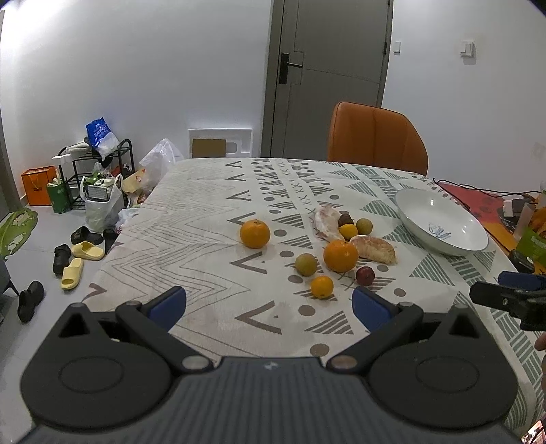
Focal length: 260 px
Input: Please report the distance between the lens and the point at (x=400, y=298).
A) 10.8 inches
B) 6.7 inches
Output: A) 10.8 inches
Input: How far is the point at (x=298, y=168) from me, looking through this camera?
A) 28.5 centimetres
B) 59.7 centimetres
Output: B) 59.7 centimetres
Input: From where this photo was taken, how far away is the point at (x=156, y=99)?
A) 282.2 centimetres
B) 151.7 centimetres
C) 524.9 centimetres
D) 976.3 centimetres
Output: B) 151.7 centimetres
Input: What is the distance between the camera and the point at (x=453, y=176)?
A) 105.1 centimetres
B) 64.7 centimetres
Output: A) 105.1 centimetres
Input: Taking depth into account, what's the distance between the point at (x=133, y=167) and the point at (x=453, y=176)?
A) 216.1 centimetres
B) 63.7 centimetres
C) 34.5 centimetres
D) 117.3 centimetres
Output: A) 216.1 centimetres
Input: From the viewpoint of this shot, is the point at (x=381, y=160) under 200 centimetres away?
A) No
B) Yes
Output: B) Yes
